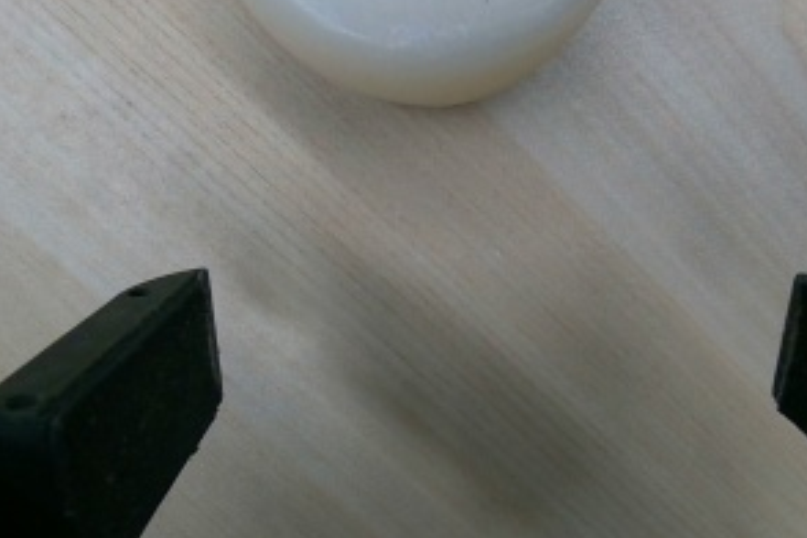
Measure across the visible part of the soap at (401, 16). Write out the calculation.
Physical size: about 4.7 cm
Edge pixels: (253, 16), (588, 16)
Apparent size = 588 - 253 = 335 px
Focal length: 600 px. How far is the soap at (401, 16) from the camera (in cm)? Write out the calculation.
Depth = focal length * physical size / apparent size = 600 * 4.7 / 335 = 8.4 cm
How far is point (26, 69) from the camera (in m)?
0.114
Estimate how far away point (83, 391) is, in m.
0.061
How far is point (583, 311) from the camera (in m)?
0.127
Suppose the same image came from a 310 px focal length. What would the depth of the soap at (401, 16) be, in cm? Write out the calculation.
Depth = focal length * physical size / apparent size = 310 * 4.7 / 335 = 4.3 cm
